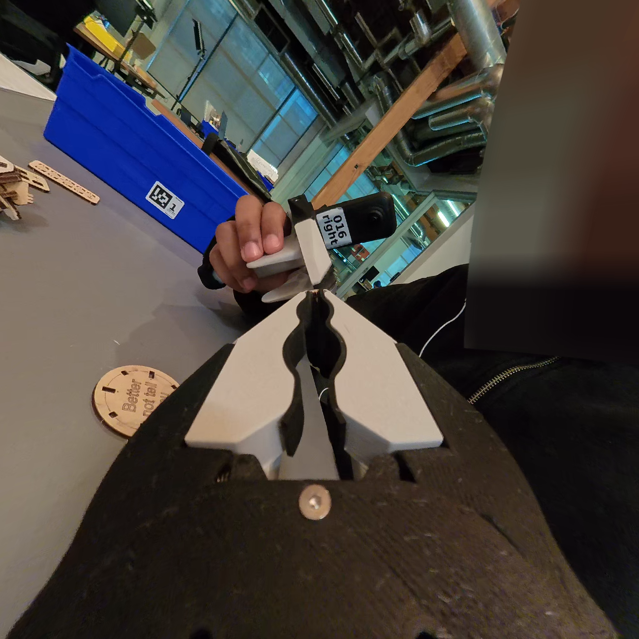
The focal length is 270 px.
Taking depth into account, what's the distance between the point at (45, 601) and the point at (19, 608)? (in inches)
3.0 inches.
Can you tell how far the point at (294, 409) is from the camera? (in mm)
74 millimetres.
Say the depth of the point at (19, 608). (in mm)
82 millimetres.
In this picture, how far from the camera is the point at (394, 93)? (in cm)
347.4 centimetres.
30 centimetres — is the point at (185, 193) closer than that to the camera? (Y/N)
N.
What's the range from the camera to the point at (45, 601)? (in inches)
1.7 inches.
